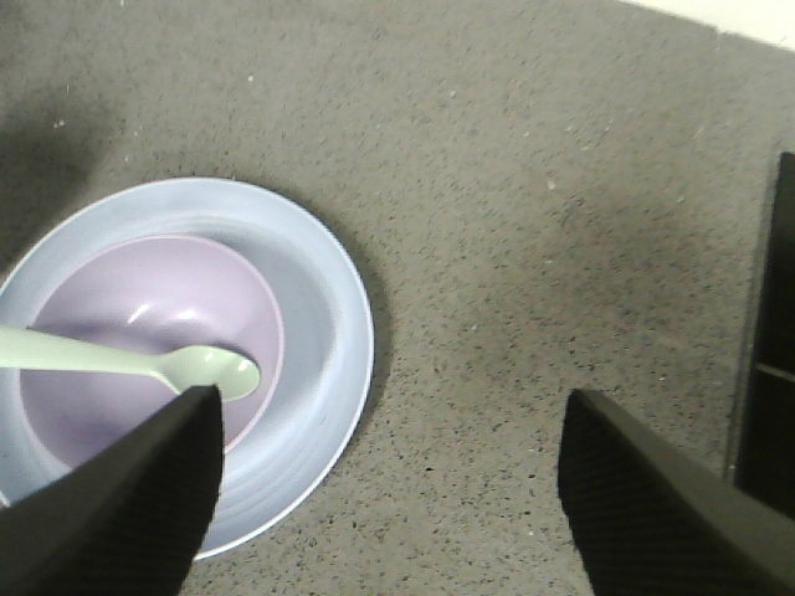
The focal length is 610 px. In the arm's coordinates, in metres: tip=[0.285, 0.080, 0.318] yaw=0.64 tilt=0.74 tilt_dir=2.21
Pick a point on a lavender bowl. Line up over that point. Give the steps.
Lavender bowl: pixel (155, 294)
Going straight down, the gripper lands at: (386, 487)
Gap right in the picture ≈ -0.140 m
Gap up in the picture ≈ 0.107 m
Picture right, in the arm's axes = (cos(yaw), sin(yaw)) = (cos(0.64), sin(0.64)) = (0.802, 0.597)
Picture up, in the arm's axes = (-sin(yaw), cos(yaw)) = (-0.597, 0.802)
Move = gap right × picture right + gap up × picture up = -0.140 × (0.802, 0.597) + 0.107 × (-0.597, 0.802) = (-0.176, 0.002) m
Goal = tip + move = (0.285, 0.080) + (-0.176, 0.002) = (0.109, 0.082) m
Length of the move = √((-0.176)² + 0.002²) = 0.176 m
Lined up to begin with (within 0.02 m)? 0.176 ≥ 0.02, so no
